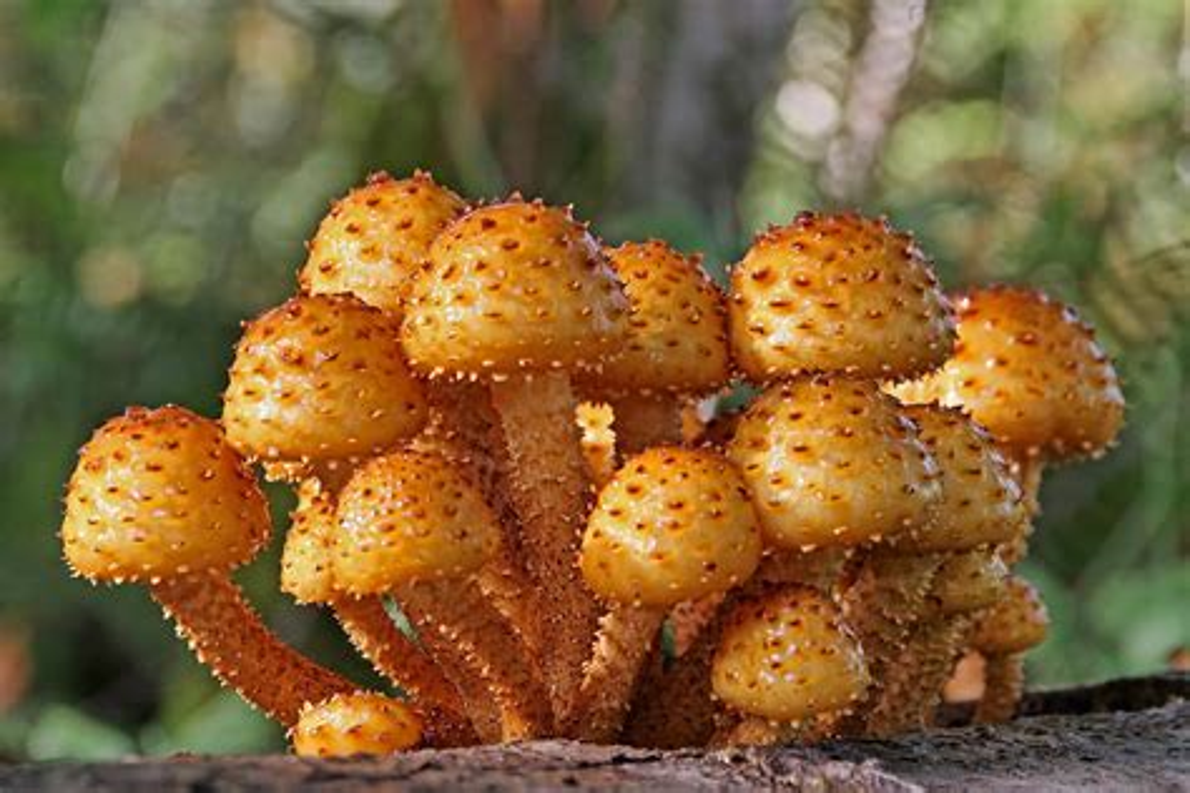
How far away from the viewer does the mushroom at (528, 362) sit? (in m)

Close to 0.42 m.

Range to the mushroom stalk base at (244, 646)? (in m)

0.47 m or so.

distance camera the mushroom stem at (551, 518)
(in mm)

451 mm or so.

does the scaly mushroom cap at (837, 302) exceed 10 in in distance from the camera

yep

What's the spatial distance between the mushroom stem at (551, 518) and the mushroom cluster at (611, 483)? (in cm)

Somewhere around 3 cm.

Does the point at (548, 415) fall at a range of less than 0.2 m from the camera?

nope

